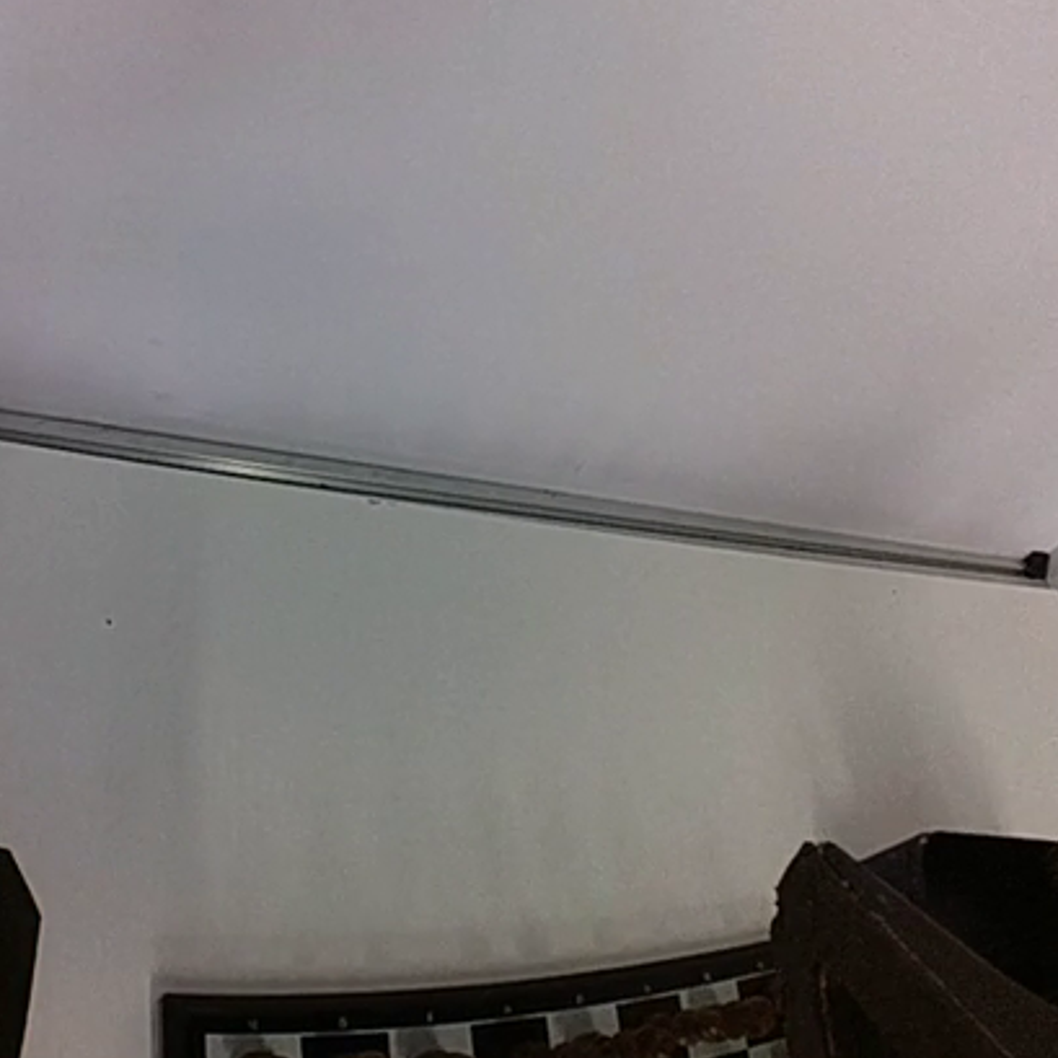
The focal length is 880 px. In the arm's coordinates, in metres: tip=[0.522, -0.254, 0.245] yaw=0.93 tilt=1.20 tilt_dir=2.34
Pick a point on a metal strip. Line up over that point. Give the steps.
Metal strip: pixel (234, 461)
Where the gripper would land: (157, 1024)
Gap right in the picture ≈ 0.003 m
Gap up in the picture ≈ 0.263 m
Picture right, in the arm's axes = (cos(yaw), sin(yaw)) = (cos(0.93), sin(0.93)) = (0.598, 0.802)
Picture up, in the arm's axes = (-sin(yaw), cos(yaw)) = (-0.802, 0.598)
Move = gap right · picture right + gap up · picture up = 0.003 · (0.598, 0.802) + 0.263 · (-0.802, 0.598) = (-0.209, 0.160) m
Target = tip + move = (0.522, -0.254) + (-0.209, 0.160) = (0.313, -0.094) m
Length of the move = √((-0.209)² + 0.160²) = 0.263 m
Lined up before the move (within 0.02 m)? 0.263 ≥ 0.02, so no
